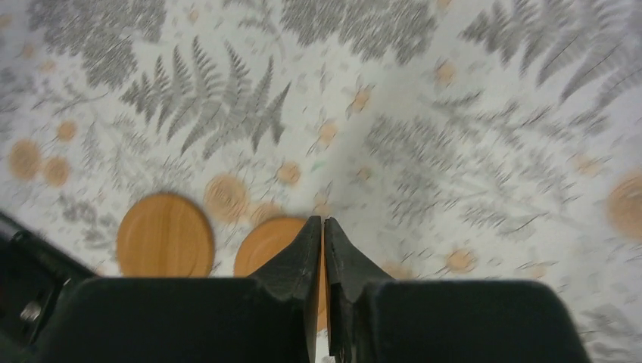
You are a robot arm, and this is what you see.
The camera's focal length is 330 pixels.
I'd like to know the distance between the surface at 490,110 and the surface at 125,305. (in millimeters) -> 242 millimeters
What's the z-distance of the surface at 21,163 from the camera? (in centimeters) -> 31.1 centimeters
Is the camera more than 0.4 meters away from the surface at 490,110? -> no
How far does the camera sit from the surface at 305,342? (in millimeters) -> 79 millimeters
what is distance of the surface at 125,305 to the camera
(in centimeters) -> 3.3 centimeters
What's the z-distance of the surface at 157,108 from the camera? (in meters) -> 0.281 meters
